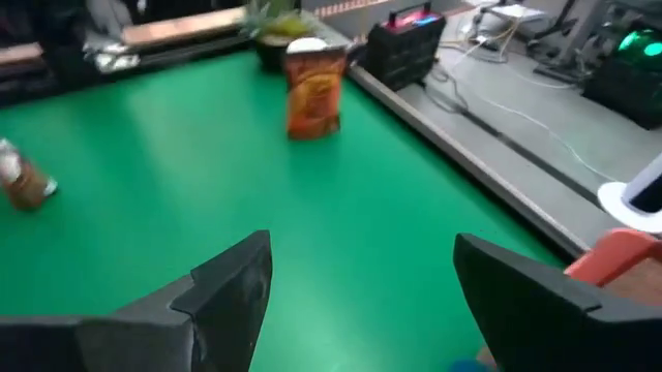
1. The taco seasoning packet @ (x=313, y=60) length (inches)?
5.0
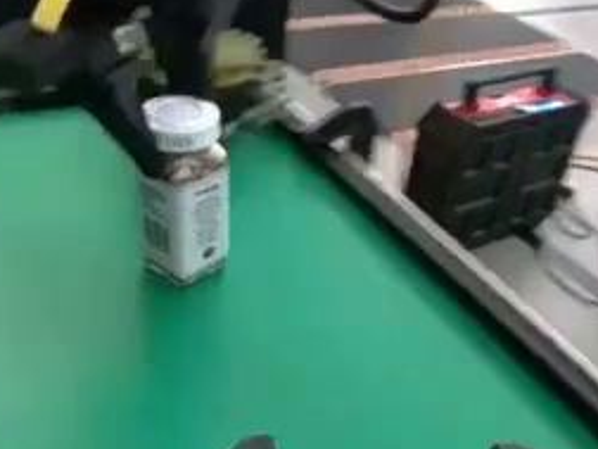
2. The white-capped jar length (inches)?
4.5
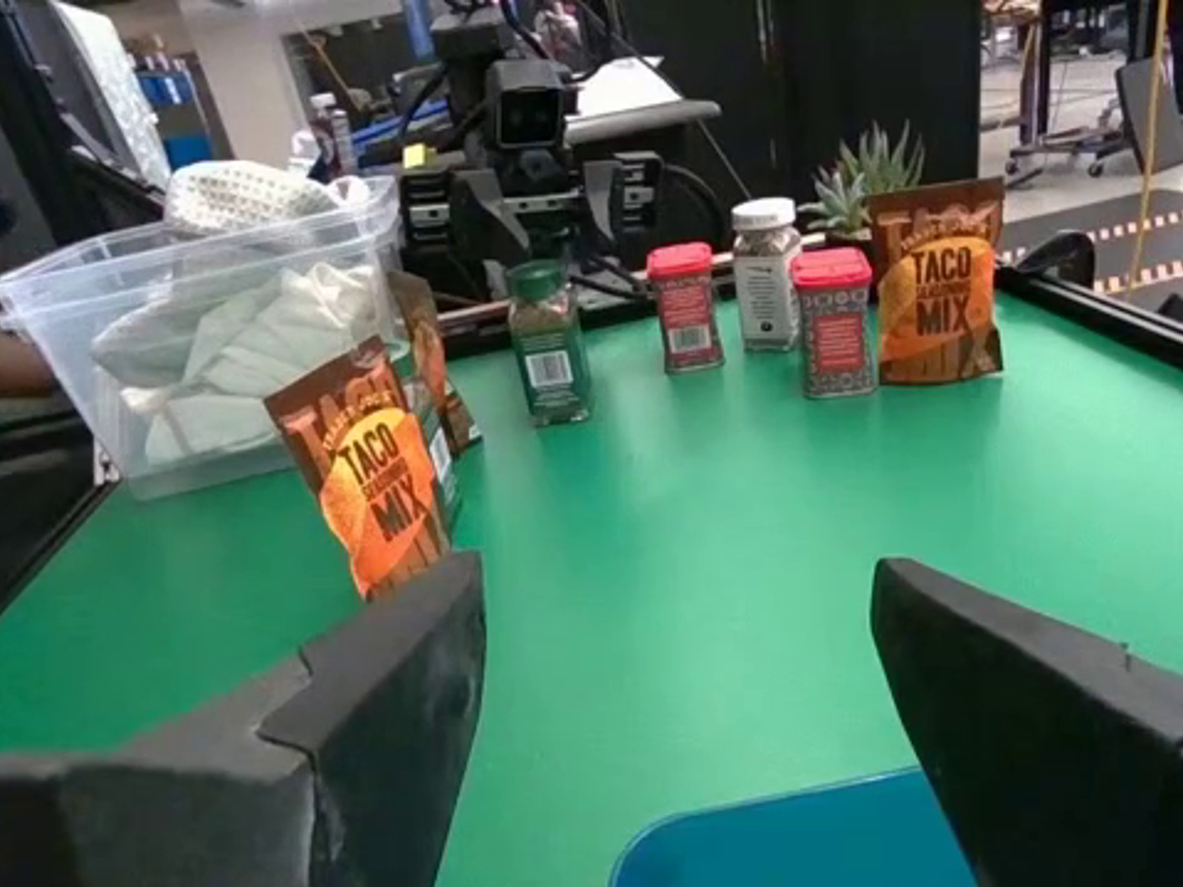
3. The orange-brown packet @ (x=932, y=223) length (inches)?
4.8
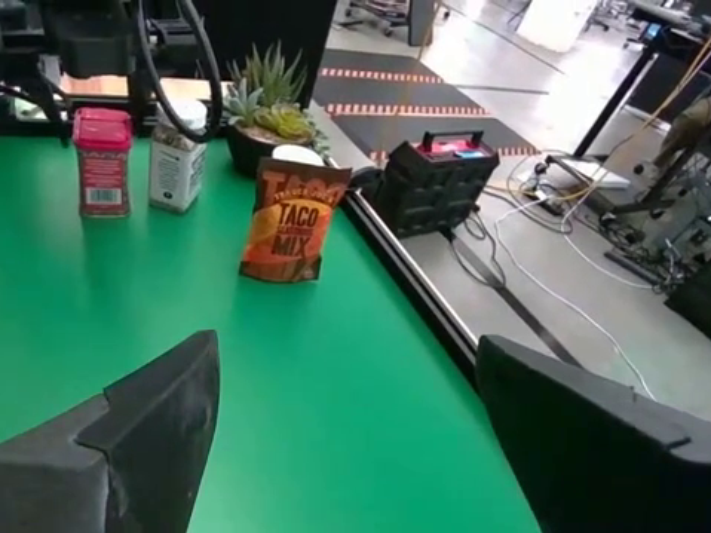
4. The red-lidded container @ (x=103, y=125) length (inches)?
3.9
